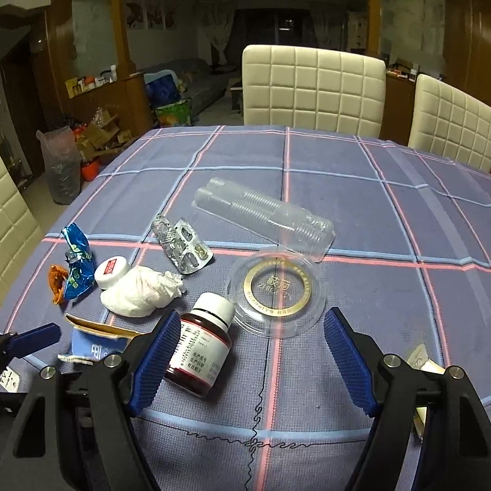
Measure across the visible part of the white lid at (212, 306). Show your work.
Physical span ≈ 2.8 cm
Edges: (197, 299), (233, 317)
Apparent span = √((233 − 197)² + (317 − 299)²) = 40 px
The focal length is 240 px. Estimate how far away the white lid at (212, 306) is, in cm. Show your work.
Depth = focal length × physical span / apparent span = 240 × 2.8 / 40 = 16.8 cm
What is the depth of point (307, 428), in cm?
13.2
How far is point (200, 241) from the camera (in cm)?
23.8
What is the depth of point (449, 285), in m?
0.20
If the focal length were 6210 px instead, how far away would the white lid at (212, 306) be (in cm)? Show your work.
Depth = focal length × physical span / apparent span = 6210 × 2.8 / 40 = 434.7 cm
